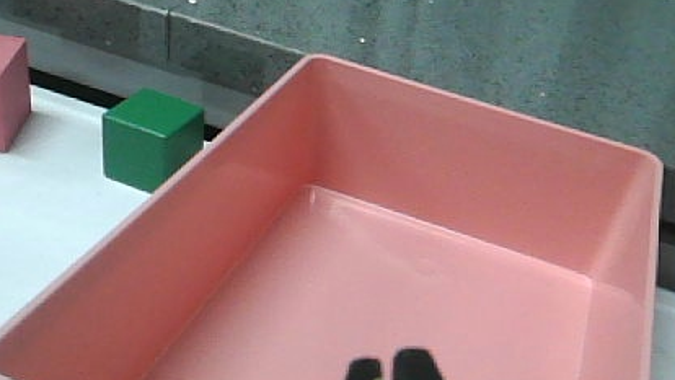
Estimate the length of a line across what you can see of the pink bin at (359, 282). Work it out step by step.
Actual span ≈ 27.2 cm
Edges: (10, 320), (652, 320)
Apparent span = 652 - 10 = 642 px
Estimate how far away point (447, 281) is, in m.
0.52
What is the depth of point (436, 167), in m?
0.54
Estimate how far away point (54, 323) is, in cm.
32.2
